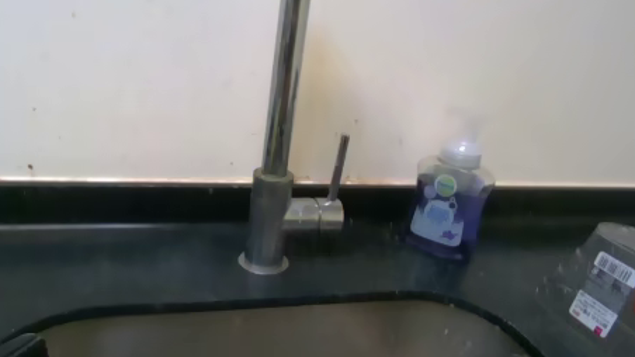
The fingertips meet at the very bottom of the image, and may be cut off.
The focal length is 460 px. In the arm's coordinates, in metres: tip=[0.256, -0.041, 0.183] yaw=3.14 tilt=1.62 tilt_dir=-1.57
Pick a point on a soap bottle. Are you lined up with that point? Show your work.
Soap bottle: at (450, 205)
Going straight down, the gripper lands: below the picture
Gap right in the picture: about 0.191 m
Gap up in the picture: about 0.373 m
Picture right, in the arm's axes = (cos(yaw), sin(yaw)) = (cos(3.14), sin(3.14)) = (-1.000, 0.002)
Picture up, in the arm's axes = (-sin(yaw), cos(yaw)) = (-0.002, -1.000)
Move = gap right * picture right + gap up * picture up = 0.191 * (-1.000, 0.002) + 0.373 * (-0.002, -1.000) = (-0.192, -0.373) m
New position = tip + move = (0.256, -0.041) + (-0.192, -0.373) = (0.064, -0.414) m
Distance to move = sqrt((-0.192)^2 + (-0.373)^2) = 0.420 m
Lined up (within 0.02 m)? 0.420 >= 0.02, so no
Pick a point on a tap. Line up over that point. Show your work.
Tap: at (281, 120)
Going straight down, the gripper lands: below the picture
Gap right in the picture: about 0.005 m
Gap up in the picture: about 0.305 m
Picture right, in the arm's axes = (cos(yaw), sin(yaw)) = (cos(3.14), sin(3.14)) = (-1.000, 0.002)
Picture up, in the arm's axes = (-sin(yaw), cos(yaw)) = (-0.002, -1.000)
Move = gap right * picture right + gap up * picture up = 0.005 * (-1.000, 0.002) + 0.305 * (-0.002, -1.000) = (-0.006, -0.305) m
New position = tip + move = (0.256, -0.041) + (-0.006, -0.305) = (0.250, -0.346) m
Distance to move = sqrt((-0.006)^2 + (-0.305)^2) = 0.305 m
Lined up before moving (within 0.02 m)? 0.305 >= 0.02, so no
